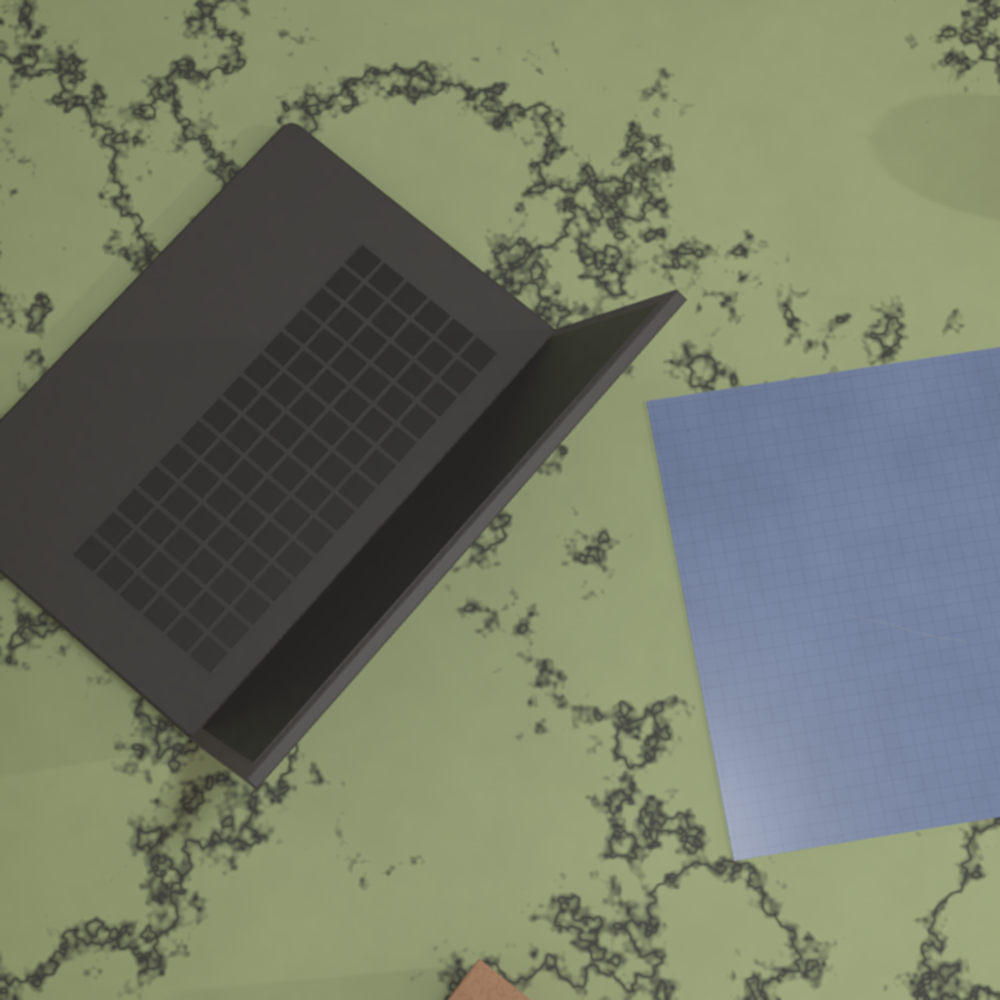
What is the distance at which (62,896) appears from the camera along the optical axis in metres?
1.156

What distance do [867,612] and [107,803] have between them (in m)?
0.467

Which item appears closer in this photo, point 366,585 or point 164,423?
point 366,585

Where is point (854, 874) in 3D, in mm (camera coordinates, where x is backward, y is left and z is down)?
(-1162, -207, 219)

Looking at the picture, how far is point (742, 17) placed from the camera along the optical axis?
130.7cm

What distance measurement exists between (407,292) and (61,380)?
0.723 ft

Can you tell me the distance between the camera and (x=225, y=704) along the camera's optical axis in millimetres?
1158

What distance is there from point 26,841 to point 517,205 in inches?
19.50

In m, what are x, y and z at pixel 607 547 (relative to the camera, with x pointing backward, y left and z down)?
(-1.212, -0.066, 0.029)

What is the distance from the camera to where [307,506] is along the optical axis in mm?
1206

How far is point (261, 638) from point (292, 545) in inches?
2.33

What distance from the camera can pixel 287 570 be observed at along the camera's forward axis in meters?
1.194

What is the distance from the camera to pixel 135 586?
46.89 inches

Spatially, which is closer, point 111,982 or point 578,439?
point 111,982

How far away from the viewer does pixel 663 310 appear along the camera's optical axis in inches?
40.82

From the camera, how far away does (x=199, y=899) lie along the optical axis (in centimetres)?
115.6

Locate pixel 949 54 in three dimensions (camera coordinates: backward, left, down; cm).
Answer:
(-130.1, -29.4, -29.1)

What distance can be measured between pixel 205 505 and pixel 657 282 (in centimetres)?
31.6

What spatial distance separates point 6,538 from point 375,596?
0.276 m

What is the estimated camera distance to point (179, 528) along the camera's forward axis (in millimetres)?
1201
